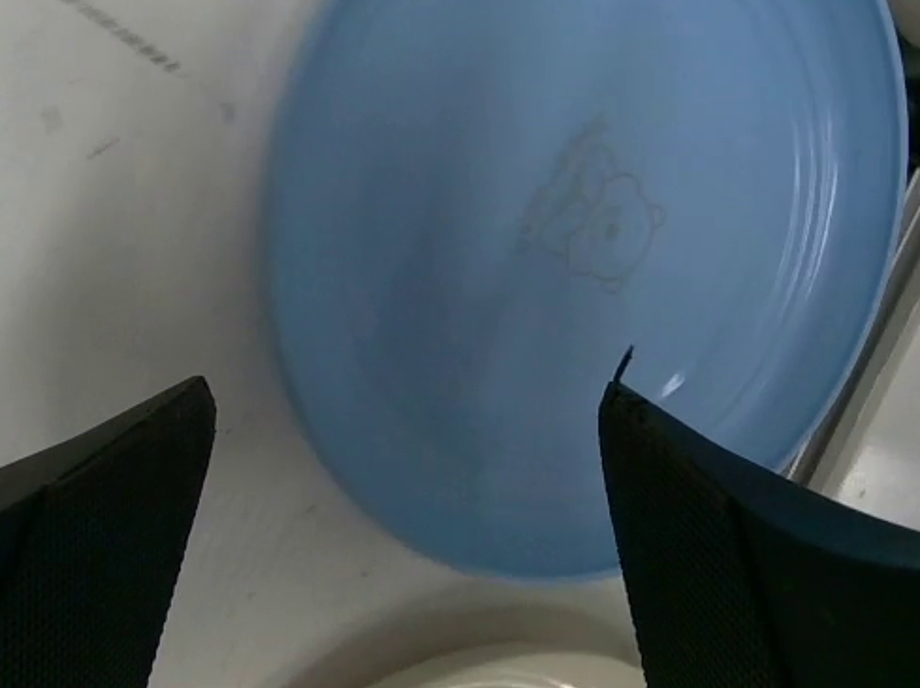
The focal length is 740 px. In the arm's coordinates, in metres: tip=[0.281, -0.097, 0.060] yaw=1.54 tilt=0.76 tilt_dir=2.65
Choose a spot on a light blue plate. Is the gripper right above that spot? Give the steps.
Light blue plate: pixel (593, 113)
Going straight down, the gripper lands at: (341, 343)
Error right in the picture ≈ 0.076 m
Error up in the picture ≈ 0.060 m
Picture right, in the arm's axes = (cos(yaw), sin(yaw)) = (cos(1.54), sin(1.54)) = (0.031, 1.000)
Picture up, in the arm's axes = (-sin(yaw), cos(yaw)) = (-1.000, 0.031)
Move = error right × picture right + error up × picture up = 0.076 × (0.031, 1.000) + 0.060 × (-1.000, 0.031) = (-0.058, 0.078) m
New position = tip + move = (0.281, -0.097) + (-0.058, 0.078) = (0.223, -0.019) m
Length of the move = √((-0.058)² + 0.078²) = 0.097 m
Lined up (within 0.02 m)? 0.097 ≥ 0.02, so no
